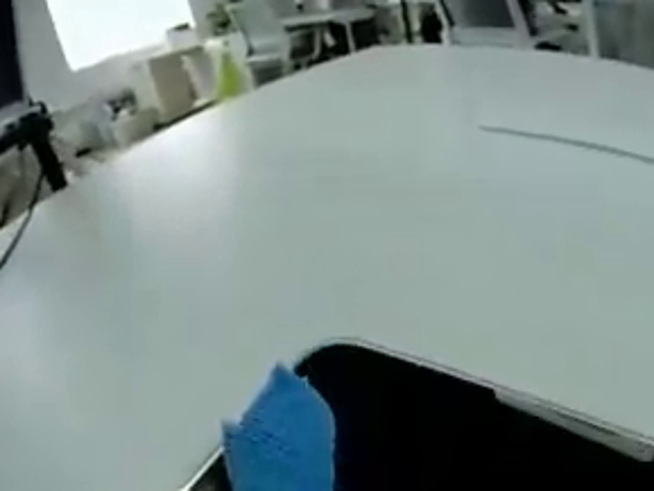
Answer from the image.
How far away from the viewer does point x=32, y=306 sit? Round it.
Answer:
Maybe 30 centimetres.
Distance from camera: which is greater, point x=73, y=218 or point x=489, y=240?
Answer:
Point x=73, y=218, it's more distant.
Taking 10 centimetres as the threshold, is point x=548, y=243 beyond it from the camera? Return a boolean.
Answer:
True
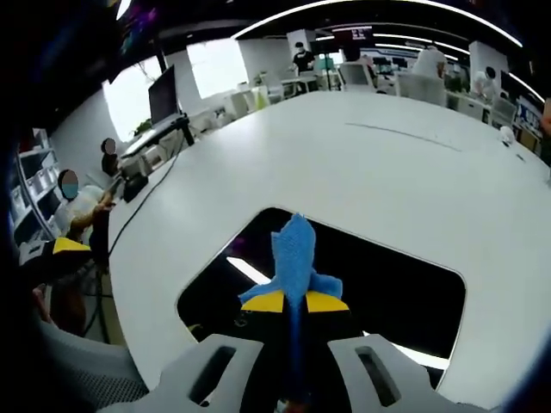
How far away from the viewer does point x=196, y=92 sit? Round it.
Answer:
Maybe 344 centimetres.
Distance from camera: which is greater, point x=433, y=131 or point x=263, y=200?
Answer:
Point x=433, y=131, it's more distant.
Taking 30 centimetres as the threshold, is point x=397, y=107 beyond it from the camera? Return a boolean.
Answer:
True
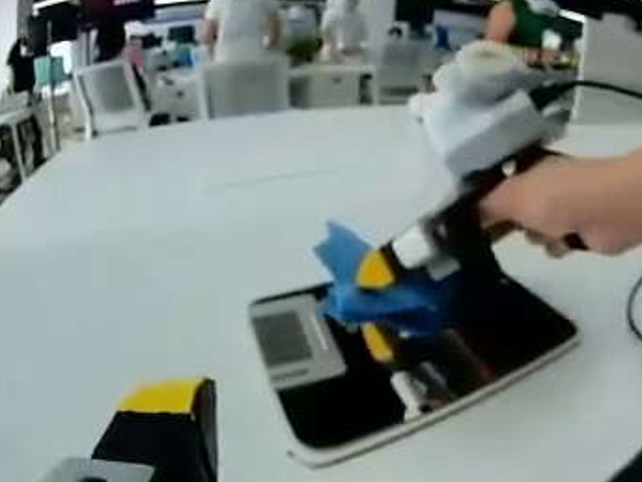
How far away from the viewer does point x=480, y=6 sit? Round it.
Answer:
Maybe 464 centimetres.
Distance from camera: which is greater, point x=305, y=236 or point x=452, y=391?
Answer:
Point x=305, y=236, it's more distant.
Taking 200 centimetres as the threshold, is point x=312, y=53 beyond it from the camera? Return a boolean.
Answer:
True
